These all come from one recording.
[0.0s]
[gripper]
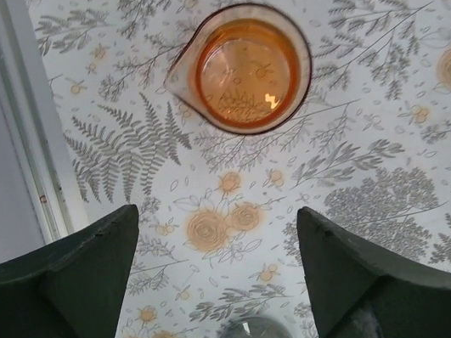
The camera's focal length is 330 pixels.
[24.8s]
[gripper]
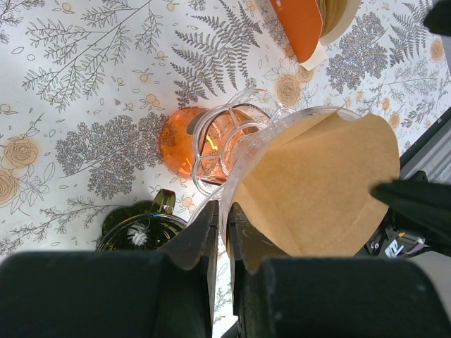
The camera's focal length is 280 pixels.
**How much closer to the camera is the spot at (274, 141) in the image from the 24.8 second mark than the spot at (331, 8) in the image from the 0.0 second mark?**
163 millimetres

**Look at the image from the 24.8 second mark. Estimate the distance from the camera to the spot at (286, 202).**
roughly 152 millimetres

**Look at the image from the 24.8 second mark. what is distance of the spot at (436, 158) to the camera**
roughly 565 millimetres

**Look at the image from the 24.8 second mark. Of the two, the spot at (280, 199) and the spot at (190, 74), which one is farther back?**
the spot at (190, 74)

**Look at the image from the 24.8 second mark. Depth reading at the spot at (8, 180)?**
roughly 270 millimetres

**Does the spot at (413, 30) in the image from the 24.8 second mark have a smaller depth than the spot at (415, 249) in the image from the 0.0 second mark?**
no

